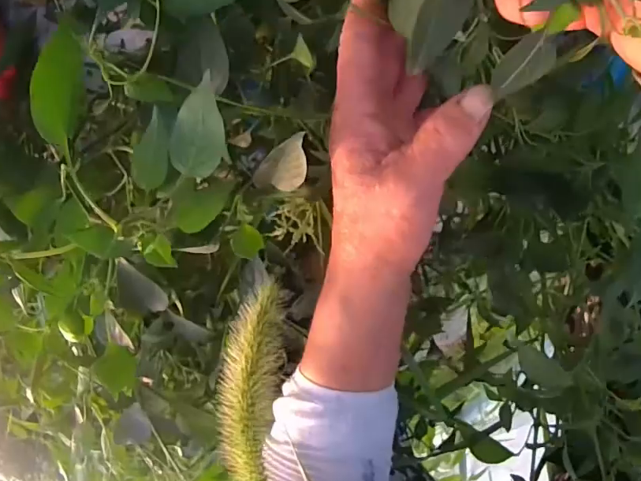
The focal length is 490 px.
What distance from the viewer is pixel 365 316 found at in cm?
23.7

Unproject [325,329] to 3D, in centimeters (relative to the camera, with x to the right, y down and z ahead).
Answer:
(0.1, 4.7, 25.4)

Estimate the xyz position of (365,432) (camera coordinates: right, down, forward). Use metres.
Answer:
(0.020, 0.112, 0.268)

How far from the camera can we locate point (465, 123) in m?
0.196

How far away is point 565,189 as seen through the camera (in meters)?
0.301

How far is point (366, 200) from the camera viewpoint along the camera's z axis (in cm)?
21.4

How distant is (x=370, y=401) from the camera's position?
0.266 metres

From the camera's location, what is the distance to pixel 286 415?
0.270 meters

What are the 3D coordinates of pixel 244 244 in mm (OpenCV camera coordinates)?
(-42, 3, 263)

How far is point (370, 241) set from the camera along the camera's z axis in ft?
0.722

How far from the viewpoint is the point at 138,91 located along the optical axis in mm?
225

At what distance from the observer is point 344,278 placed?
238 mm
